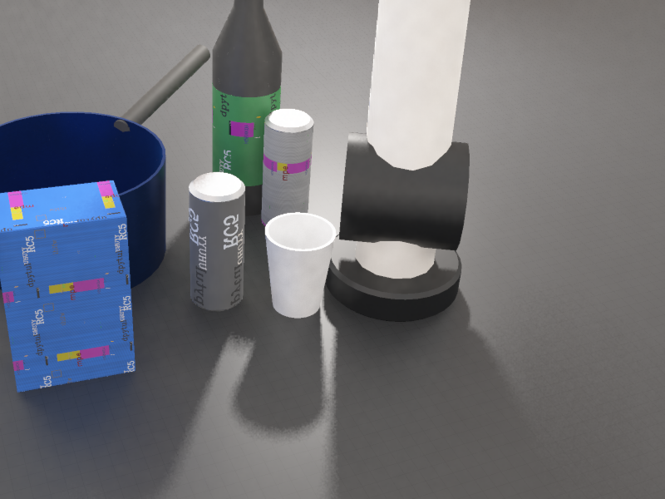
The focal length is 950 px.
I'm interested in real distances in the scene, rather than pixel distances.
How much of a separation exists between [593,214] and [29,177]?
66.5 cm

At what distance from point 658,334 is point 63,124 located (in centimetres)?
67.2

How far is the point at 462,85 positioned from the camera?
1468mm

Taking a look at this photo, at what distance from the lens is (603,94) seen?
1476mm

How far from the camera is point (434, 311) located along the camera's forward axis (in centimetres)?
96.4

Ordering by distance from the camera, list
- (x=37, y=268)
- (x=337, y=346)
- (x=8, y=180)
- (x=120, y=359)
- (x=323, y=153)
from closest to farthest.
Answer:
(x=37, y=268), (x=120, y=359), (x=337, y=346), (x=8, y=180), (x=323, y=153)

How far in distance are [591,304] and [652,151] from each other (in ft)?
1.330

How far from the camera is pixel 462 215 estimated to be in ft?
2.967

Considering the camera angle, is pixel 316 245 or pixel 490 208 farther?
pixel 490 208

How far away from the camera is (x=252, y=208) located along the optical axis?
110.4cm

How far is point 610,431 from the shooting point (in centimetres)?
85.0

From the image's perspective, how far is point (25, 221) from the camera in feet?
2.500

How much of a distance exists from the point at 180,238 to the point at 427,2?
392mm

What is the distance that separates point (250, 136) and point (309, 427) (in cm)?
36.5

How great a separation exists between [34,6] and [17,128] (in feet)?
2.238

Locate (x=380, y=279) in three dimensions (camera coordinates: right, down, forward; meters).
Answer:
(0.048, 0.031, 0.959)

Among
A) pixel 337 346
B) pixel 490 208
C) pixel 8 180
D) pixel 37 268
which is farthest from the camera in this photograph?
pixel 490 208

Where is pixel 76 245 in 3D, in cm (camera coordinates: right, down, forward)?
(-20.9, -0.3, 77.8)

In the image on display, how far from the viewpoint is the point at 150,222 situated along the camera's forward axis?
0.960 m

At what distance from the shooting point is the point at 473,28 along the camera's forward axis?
1678 mm

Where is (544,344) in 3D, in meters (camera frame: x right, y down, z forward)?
(0.211, 0.094, 0.946)

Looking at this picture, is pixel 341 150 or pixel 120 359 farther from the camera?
pixel 341 150
